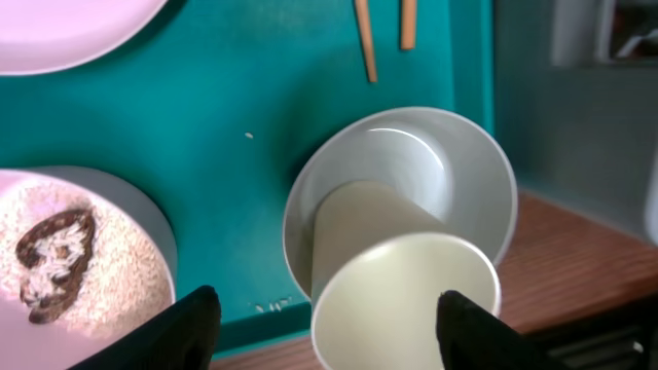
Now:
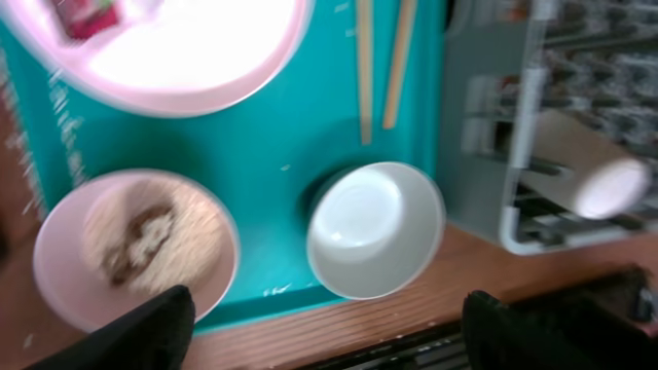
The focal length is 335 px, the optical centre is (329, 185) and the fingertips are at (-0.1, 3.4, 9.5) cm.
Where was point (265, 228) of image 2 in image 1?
[240, 227]
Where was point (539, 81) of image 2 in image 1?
out of view
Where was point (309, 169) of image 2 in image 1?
[291, 132]
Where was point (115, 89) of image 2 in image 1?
out of view
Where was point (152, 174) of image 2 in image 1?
[23, 177]
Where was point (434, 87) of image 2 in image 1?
out of view
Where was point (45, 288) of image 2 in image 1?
out of view
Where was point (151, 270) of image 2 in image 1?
[84, 298]
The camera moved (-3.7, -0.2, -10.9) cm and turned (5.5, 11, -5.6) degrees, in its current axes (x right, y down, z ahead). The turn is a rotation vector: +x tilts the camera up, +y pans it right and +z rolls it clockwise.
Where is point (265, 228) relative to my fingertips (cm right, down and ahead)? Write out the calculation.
Same point in image 1: (240, 227)
Lens distortion: small
With the camera's turn undone = (240, 227) rotated by (-5.5, -11, 5.6) degrees = (159, 252)
Disparity in x = 159 - 265 = -106 px
Pixels from centre = 159 - 329 = -170 px
Depth = (focal length · move right - pixels from centre · move ahead) / disparity = (335 · (-3.7) - (-170) · (-10.9)) / (-106) = (-1239.5 - 1853) / (-106) = -3092.5 / (-106) = 29.2 cm
Right of the camera = (x - centre x) · depth / focal length = (265 - 329) · 29.2 / 335 = -5.6 cm
Down from the camera = (y - centre y) · depth / focal length = (228 - 185) · 29.2 / 335 = 3.7 cm
Offset = (right, down, depth) - fingertips = (-5.6, 3.7, 29.2) - (-0.1, 3.4, 9.5) = (-5.5, 0.3, 19.7) cm
Between the fingers? no
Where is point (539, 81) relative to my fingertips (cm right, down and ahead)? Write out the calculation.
Same point in image 1: out of view, so can't triangulate
Estimated depth ≈ 21.6 cm
Right of the camera ≈ 13.7 cm
Down from the camera ≈ -6.8 cm
Offset = (right, down, depth) - fingertips = (13.7, -6.8, 21.6) - (-0.1, 3.4, 9.5) = (13.8, -10.2, 12.1) cm
Between the fingers? no
